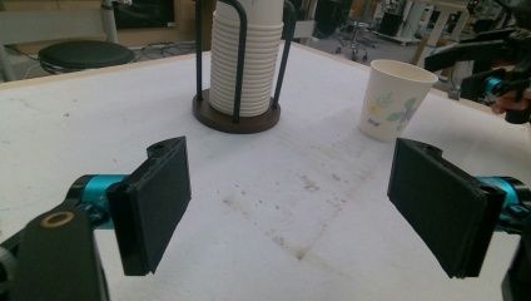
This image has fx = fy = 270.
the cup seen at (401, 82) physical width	6 centimeters
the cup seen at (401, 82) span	10 centimeters
